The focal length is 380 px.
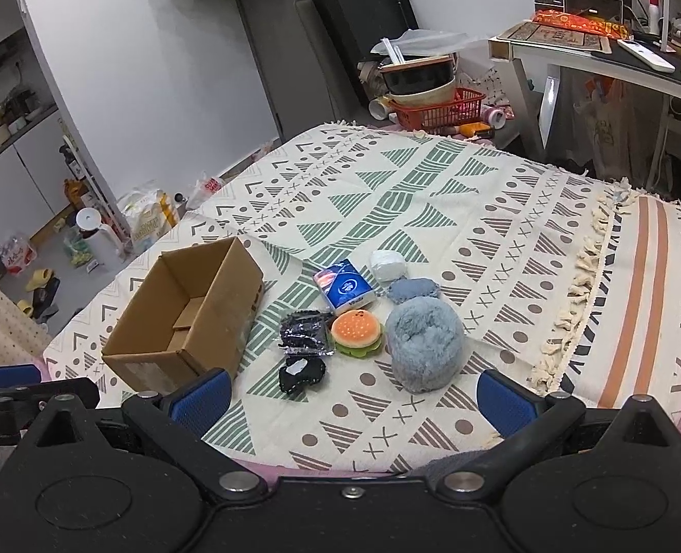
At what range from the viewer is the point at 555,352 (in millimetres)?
360

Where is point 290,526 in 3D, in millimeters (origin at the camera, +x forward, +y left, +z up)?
(47, 8, -36)

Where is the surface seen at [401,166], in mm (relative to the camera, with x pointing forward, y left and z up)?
(691, -114, 205)

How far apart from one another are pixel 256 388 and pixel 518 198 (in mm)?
471

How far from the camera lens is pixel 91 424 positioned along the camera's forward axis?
0.067 metres

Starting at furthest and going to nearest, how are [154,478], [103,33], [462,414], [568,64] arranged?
1. [103,33]
2. [568,64]
3. [462,414]
4. [154,478]

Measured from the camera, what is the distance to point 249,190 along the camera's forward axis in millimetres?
783

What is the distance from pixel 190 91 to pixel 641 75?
1651 millimetres

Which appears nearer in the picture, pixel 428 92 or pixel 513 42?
pixel 513 42

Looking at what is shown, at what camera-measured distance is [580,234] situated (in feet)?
1.542

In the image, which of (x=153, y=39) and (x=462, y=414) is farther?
(x=153, y=39)

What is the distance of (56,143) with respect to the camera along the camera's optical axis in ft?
6.337

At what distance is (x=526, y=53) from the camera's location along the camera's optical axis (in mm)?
508

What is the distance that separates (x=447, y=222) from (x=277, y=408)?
1.145 ft

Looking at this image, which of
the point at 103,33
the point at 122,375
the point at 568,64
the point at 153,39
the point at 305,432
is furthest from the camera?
the point at 153,39

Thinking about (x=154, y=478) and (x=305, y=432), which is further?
(x=305, y=432)

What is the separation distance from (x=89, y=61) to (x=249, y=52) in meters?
0.789

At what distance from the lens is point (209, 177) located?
1.602m

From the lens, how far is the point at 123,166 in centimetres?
138.3

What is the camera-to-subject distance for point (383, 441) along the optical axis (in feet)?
1.130

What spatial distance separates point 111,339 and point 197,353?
6.08 inches

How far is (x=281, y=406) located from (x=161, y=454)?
355 mm

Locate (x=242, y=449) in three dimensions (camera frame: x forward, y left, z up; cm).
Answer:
(36.8, 10.4, -18.2)
